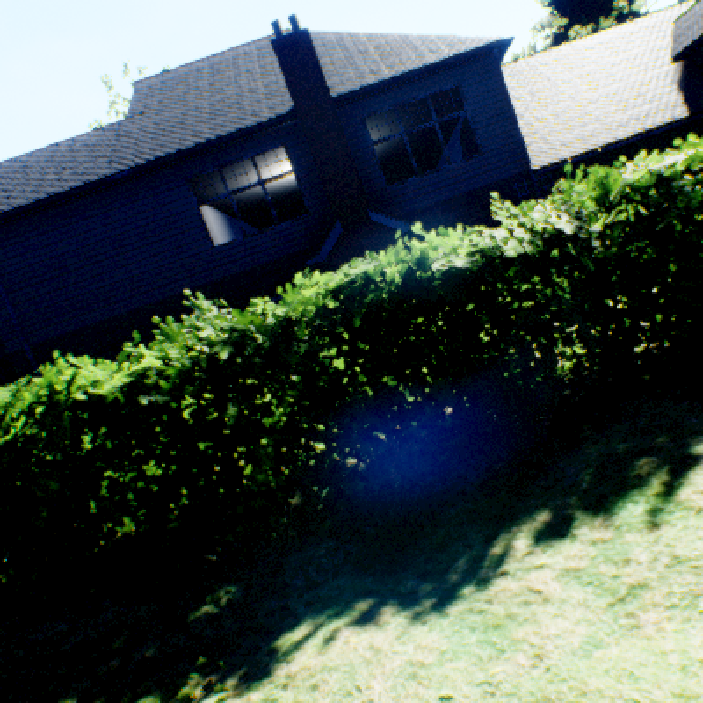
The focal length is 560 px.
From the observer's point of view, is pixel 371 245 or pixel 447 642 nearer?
pixel 447 642

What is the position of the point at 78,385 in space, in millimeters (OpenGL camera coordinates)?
(-2826, -351, -6251)

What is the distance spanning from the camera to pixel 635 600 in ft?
10.7

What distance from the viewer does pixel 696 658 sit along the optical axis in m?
2.69

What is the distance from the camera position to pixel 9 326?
53.3 feet

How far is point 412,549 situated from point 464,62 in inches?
544

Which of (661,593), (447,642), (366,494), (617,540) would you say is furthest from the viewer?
(366,494)

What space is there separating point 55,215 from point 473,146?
1487cm

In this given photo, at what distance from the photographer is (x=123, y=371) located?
18.9ft

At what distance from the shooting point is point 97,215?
15.8 metres

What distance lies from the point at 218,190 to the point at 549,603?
1835 cm

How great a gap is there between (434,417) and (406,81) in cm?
1200

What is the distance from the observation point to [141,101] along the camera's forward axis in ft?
61.6

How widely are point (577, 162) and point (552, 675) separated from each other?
14348mm

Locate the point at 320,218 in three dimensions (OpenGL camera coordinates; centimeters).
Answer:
(-77, 364, -1546)

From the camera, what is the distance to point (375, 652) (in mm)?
3710

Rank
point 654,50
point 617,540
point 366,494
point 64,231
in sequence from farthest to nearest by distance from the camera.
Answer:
point 654,50
point 64,231
point 366,494
point 617,540

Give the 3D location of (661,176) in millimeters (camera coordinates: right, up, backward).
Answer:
(3148, 1771, -5350)

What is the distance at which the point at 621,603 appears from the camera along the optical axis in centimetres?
328

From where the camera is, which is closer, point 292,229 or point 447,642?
point 447,642

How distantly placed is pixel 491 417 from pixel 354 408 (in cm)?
148

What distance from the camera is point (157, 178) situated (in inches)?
613
